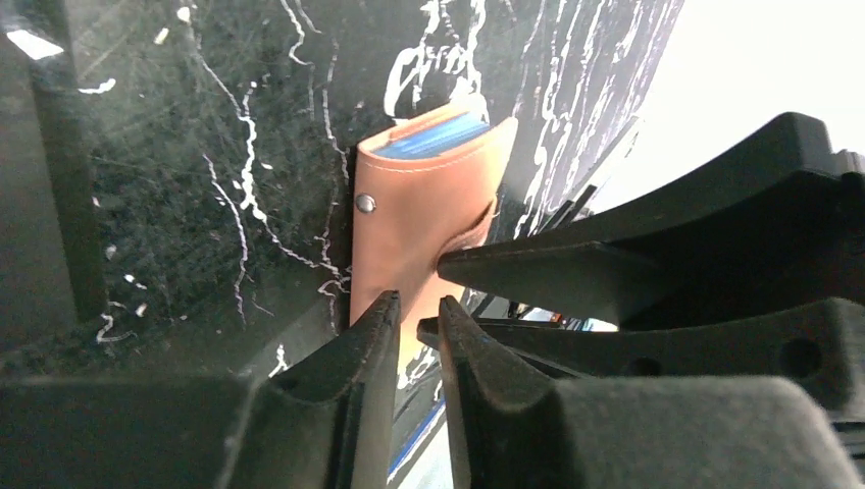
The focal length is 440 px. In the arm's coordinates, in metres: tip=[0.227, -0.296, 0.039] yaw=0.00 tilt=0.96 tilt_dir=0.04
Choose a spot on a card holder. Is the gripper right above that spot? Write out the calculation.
Card holder: pixel (434, 162)
Where the gripper would land: (394, 287)
Error right in the image ≈ 0.020 m
Error up in the image ≈ 0.041 m
Image right, in the arm's axes = (cos(yaw), sin(yaw)) = (cos(0.00), sin(0.00)) = (1.000, 0.000)
Image up, in the arm's axes = (-sin(yaw), cos(yaw)) = (0.000, 1.000)
Move = error right · image right + error up · image up = 0.020 · (1.000, 0.000) + 0.041 · (0.000, 1.000) = (0.020, 0.041) m
Target = tip + move = (0.227, -0.296) + (0.020, 0.041) = (0.247, -0.255) m
Distance to move = √(0.020² + 0.041²) = 0.046 m
Lined up (within 0.02 m)? 0.046 ≥ 0.02, so no
